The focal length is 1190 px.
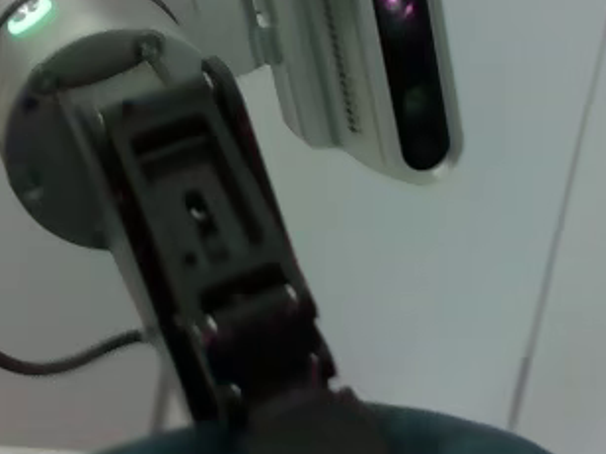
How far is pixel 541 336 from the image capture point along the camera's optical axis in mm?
676

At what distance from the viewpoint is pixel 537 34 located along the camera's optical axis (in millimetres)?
705

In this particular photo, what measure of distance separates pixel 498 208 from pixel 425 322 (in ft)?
0.365

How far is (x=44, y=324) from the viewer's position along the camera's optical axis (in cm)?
140.6

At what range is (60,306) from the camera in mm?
1400

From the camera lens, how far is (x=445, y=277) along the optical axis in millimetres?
782

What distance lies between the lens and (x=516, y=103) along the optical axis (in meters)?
0.721

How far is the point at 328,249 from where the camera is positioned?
0.952m

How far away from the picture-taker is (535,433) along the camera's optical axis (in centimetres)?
67.5

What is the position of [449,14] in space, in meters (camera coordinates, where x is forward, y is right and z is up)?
(0.805, 0.099, 0.144)

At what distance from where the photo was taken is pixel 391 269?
85.0 centimetres

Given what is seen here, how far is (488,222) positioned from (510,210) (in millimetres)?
25

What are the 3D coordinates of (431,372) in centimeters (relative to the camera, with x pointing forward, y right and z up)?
(79.1, 8.5, -9.6)

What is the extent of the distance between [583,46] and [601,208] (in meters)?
0.094

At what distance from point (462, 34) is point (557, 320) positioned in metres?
0.219

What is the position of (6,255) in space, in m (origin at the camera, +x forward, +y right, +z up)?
(1.369, -0.336, -0.032)

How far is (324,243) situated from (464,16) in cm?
25.0
